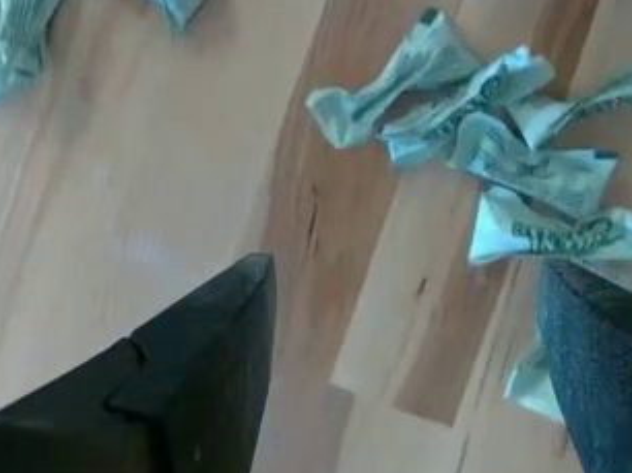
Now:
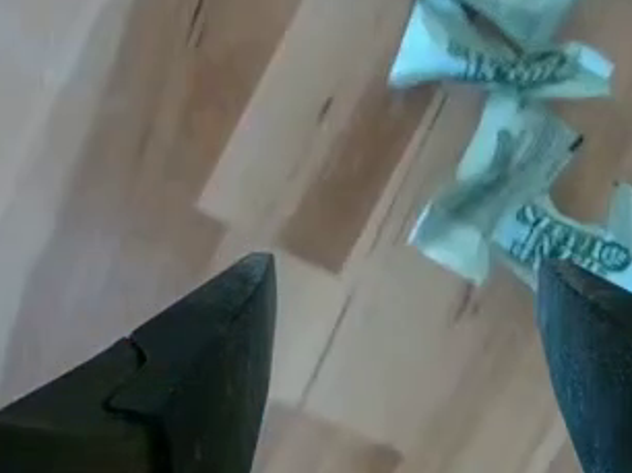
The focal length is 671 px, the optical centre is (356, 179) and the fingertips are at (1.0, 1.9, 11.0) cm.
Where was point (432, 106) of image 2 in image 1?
[508, 275]
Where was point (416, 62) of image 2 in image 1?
[488, 243]
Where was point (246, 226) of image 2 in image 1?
[371, 393]
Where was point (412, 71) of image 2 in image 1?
[486, 250]
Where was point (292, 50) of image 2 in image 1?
[387, 246]
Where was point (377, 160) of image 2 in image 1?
[470, 327]
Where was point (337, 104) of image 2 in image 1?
[430, 284]
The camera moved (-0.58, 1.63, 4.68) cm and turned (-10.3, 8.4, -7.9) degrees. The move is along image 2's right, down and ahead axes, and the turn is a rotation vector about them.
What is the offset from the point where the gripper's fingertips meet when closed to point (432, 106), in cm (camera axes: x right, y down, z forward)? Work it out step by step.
Match in image 1: (508, 275)
Lens distortion: small
Without the rotation = (508, 275) rotated by (10.3, -8.4, 7.9) degrees = (400, 166)
Parallax in y = 166 - 106 = 60 px
Pixels from centre = 166 - 179 = -13 px
Depth = (focal length * move down - pixels from centre * move ahead) / parallax = (671 * 1.63 - (-13) * 4.68) / 60 = (1093.73 - (-60.84)) / 60 = 1154.57 / 60 = 19.2 cm
Right of the camera = (x - centre x) * depth / focal length = (432 - 356) * 19.2 / 671 = 2.2 cm
Down from the camera = (y - centre y) * depth / focal length = (106 - 179) * 19.2 / 671 = -2.1 cm
From the fingertips = (right, down, depth) - fingertips = (2.2, -2.1, 19.2) - (1.0, 1.9, 11.0) = (1.2, -4.0, 8.2) cm
Is that point where the fingertips would close? no
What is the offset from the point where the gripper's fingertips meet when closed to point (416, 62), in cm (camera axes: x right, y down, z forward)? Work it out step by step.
Match in image 1: (488, 243)
Lens distortion: small
Without the rotation = (488, 243) rotated by (10.3, -8.4, 7.9) degrees = (386, 133)
Parallax in y = 133 - 62 = 71 px
Pixels from centre = 133 - 179 = -46 px
Depth = (focal length * move down - pixels from centre * move ahead) / parallax = (671 * 1.63 - (-46) * 4.68) / 71 = (1093.73 - (-215.28)) / 71 = 1309.01 / 71 = 18.4 cm
Right of the camera = (x - centre x) * depth / focal length = (416 - 356) * 18.4 / 671 = 1.6 cm
Down from the camera = (y - centre y) * depth / focal length = (62 - 179) * 18.4 / 671 = -3.2 cm
From the fingertips = (right, down, depth) - fingertips = (1.6, -3.2, 18.4) - (1.0, 1.9, 11.0) = (0.6, -5.1, 7.4) cm
Is that point where the fingertips would close? no
